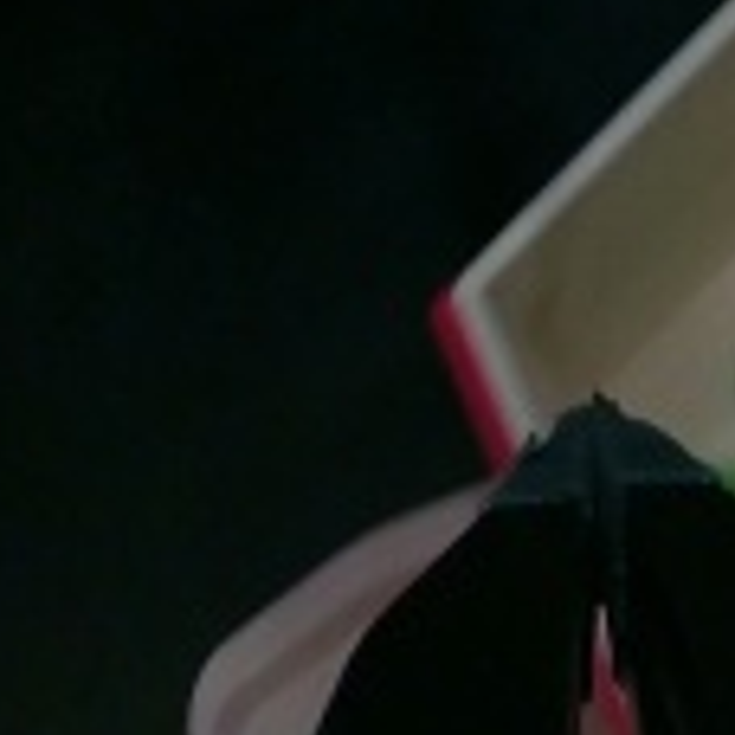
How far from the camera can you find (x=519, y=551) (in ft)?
0.329

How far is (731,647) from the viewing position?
8.0 cm

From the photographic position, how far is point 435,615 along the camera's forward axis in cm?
9.1

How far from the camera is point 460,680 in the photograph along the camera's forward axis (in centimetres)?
8.1
